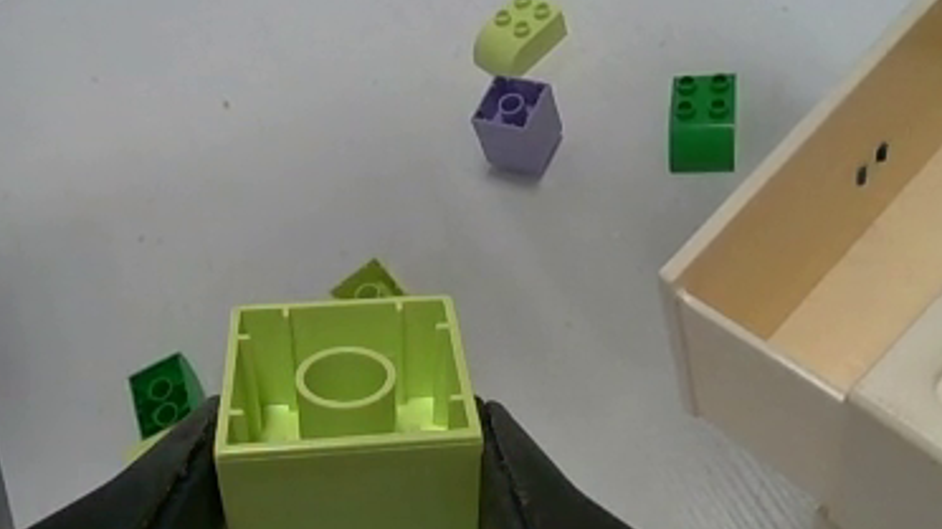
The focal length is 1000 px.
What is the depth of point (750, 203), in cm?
22.1
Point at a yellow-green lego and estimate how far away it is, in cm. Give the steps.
Pixel: (520, 34)
Edges: (484, 68), (554, 2)
Span in the image = √((554 − 484)² + (68 − 2)²) = 96 px
Physical span ≈ 5.4 cm
Depth = focal length × physical span / span in the image = 1000 × 5.4 / 96 = 56.2 cm
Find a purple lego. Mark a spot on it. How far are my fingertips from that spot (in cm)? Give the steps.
Where the fingertips would meet: at (359, 424), depth ≈ 14.9 cm
Purple lego: at (515, 122), depth ≈ 51.3 cm
Ahead = object depth − fingertip depth = 51.3 − 14.9 = 36.4 cm
Right of the fingertips ≈ 6.5 cm
Down from the fingertips ≈ -11.5 cm
Distance = √(ahead² + right² + down²) = √(36.4² + 6.5² + (-11.5)²) = 38.7 cm
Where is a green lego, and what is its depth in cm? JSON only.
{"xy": [345, 439], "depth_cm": 12.2}
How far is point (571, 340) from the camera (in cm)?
48.2
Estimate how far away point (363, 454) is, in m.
0.121
